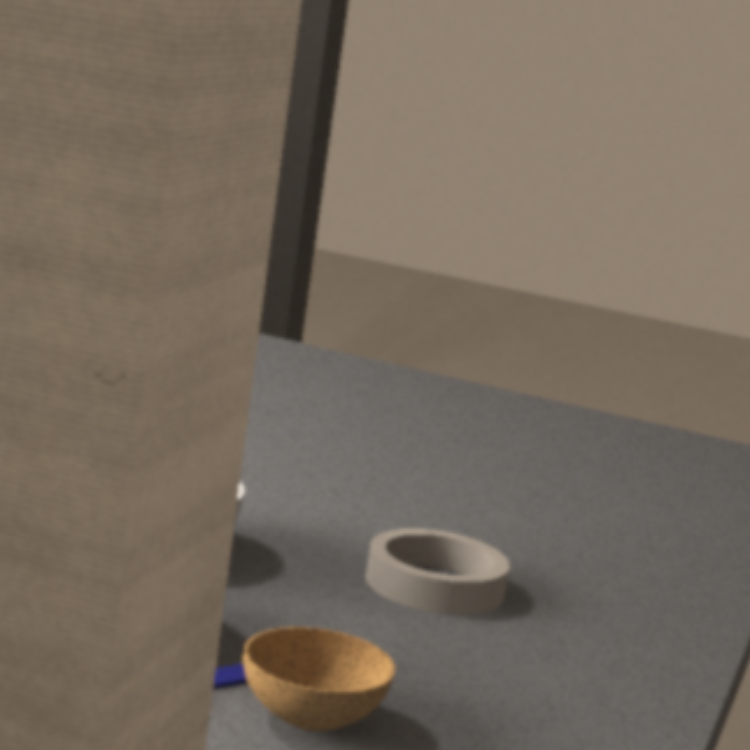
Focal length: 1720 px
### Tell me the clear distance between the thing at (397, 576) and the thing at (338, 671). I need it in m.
0.155

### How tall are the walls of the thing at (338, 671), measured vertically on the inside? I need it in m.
0.035

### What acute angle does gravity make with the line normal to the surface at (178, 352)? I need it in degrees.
90

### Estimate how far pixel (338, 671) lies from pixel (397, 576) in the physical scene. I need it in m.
0.167

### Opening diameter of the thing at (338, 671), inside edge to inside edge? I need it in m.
0.081

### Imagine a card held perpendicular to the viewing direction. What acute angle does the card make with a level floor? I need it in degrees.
76

